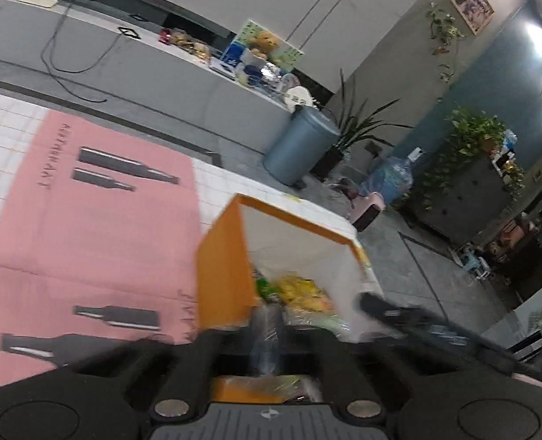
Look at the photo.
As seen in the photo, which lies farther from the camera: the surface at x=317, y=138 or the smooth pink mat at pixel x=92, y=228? The surface at x=317, y=138
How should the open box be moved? Keep it upright and level so its contents don't spill out.
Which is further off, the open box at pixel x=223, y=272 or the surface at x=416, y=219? The surface at x=416, y=219
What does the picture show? A gripper is over a white tabletop with a pink mat bearing dark bottle shapes and an open orange and white box of colourful items, with plants and a bin in the background.
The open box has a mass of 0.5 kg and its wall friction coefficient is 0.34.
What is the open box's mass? The open box has a mass of 0.5 kg.
